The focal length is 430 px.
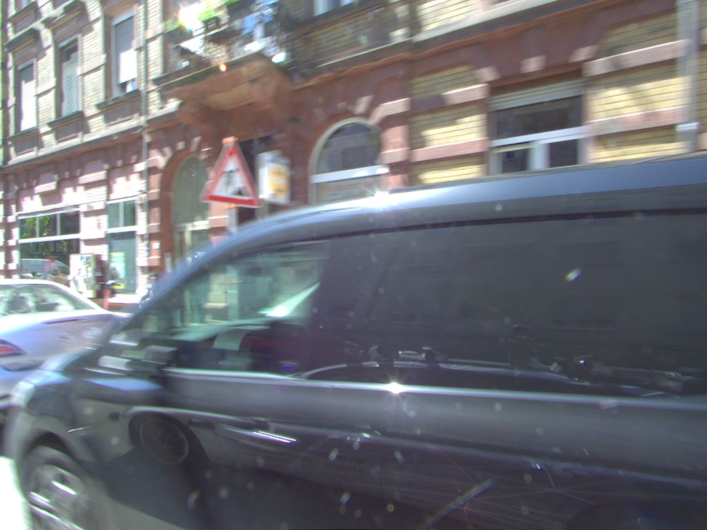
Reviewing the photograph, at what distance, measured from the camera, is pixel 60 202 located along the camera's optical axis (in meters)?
11.7

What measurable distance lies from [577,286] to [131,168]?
10.6 m

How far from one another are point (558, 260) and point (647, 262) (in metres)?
0.20

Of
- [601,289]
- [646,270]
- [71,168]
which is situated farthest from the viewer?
[71,168]

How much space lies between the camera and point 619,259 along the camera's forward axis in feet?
3.72

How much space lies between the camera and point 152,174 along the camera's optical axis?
9427mm

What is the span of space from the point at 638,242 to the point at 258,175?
6.66 m

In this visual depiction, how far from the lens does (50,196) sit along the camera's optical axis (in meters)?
12.0

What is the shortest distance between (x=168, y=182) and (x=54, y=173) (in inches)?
174

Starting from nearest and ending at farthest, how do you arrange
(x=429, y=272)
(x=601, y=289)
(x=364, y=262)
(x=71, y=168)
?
(x=601, y=289) < (x=429, y=272) < (x=364, y=262) < (x=71, y=168)

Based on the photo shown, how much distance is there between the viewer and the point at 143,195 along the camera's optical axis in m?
9.46

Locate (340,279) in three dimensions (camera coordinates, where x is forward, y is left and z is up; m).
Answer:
(1.52, 0.05, -0.05)

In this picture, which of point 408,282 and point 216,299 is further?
point 216,299

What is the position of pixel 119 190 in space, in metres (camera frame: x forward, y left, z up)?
(10.28, 5.66, 1.73)

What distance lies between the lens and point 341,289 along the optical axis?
1467mm

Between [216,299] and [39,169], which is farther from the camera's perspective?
[39,169]

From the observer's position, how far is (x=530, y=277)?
1186mm

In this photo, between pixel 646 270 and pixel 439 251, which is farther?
pixel 439 251

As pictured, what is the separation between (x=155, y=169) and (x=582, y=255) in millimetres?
9736

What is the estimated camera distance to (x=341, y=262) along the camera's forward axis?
152cm

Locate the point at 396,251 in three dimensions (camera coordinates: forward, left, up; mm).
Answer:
(1446, -140, 43)

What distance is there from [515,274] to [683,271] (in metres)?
0.39

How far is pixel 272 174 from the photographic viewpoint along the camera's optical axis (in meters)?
7.57
